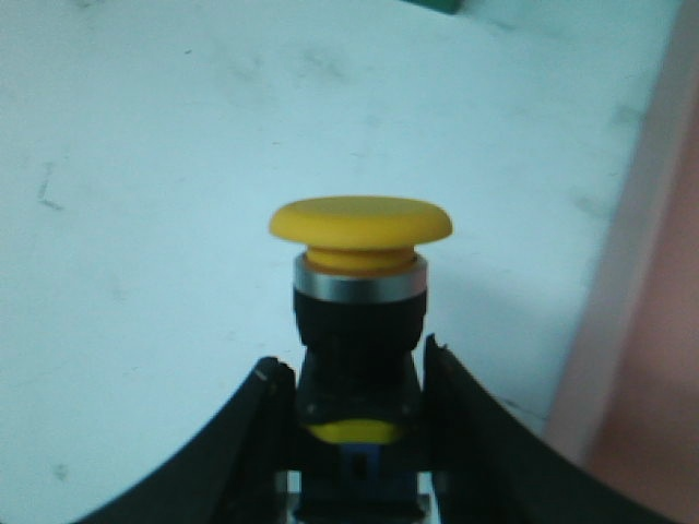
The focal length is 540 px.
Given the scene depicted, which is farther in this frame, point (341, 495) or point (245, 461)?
point (341, 495)

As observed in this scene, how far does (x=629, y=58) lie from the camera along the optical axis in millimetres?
306

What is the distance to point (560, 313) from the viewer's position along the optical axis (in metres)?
0.296

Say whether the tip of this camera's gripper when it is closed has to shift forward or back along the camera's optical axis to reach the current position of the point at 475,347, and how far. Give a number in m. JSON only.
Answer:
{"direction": "forward", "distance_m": 0.186}

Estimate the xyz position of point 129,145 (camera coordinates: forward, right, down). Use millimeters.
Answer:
(356, -143, -68)

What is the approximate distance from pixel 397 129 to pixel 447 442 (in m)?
0.268

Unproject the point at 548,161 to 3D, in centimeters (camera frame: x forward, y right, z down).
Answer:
(30.7, 11.5, -5.0)

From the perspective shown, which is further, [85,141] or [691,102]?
[85,141]

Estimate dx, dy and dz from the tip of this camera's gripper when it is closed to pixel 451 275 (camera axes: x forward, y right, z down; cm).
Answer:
(19.3, 5.8, -1.7)

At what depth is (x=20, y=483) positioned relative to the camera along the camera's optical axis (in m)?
0.343

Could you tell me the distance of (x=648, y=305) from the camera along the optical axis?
28.6 centimetres

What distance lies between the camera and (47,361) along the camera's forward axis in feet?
1.143

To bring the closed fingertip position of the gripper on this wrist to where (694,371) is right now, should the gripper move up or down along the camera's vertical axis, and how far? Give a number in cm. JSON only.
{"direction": "down", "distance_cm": 3.1}

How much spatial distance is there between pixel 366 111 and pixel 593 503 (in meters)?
0.292

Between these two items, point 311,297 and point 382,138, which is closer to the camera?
point 311,297

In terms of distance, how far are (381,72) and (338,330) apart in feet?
0.862

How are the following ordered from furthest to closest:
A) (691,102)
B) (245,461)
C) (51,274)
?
1. (51,274)
2. (691,102)
3. (245,461)

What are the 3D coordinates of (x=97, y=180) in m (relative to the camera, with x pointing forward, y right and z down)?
(0.357, -0.164, -0.045)

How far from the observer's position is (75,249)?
0.354m

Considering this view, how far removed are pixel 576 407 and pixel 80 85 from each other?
0.368 metres

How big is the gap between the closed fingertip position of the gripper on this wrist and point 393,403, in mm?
15

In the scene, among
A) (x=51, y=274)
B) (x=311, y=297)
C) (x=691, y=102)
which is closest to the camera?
(x=311, y=297)

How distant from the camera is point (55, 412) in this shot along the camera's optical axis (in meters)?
0.343

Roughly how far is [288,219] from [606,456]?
260 millimetres

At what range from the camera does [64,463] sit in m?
0.339

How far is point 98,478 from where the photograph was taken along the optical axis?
0.334m

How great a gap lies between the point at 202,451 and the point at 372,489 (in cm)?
4.2
